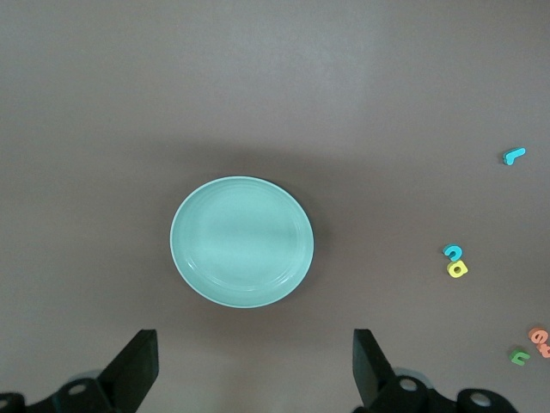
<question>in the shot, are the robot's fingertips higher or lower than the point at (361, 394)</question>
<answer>Higher.</answer>
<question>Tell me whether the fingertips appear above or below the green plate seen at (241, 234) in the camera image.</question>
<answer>Below.</answer>
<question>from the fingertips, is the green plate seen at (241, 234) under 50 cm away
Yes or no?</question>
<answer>Yes.</answer>
